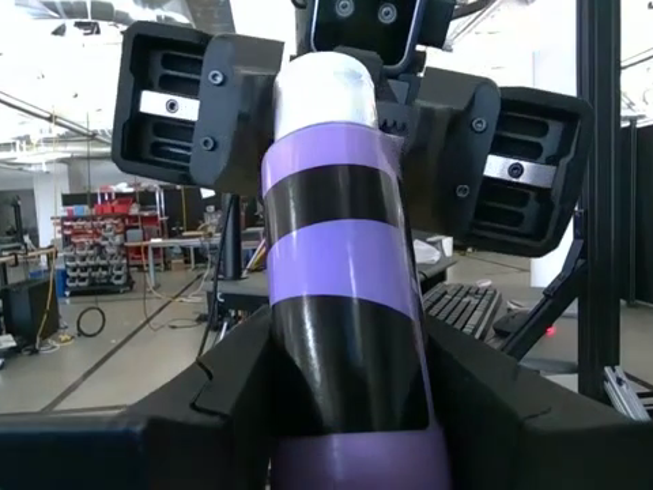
What's the range from the camera to the spot at 140,357? Approximately 3.445m
How do the spot at 397,351 and the spot at 75,44 compare, which is closer to the camera? The spot at 397,351
whether the spot at 601,188 is farther from the viewer than the spot at 502,180 Yes
Is the spot at 543,165 less than 0.074m out from the lens? No
Is the spot at 82,247 less than 7m away from where the picture was taken? Yes
dist the spot at 75,44 to the spot at 140,357? Approximately 3.157m
Work out how far the spot at 543,165 is from the spot at 502,180. Approximately 0.016m
If you measured straight from the spot at 601,188 to the spot at 397,351 with a ruler, what would you get? Approximately 0.523m
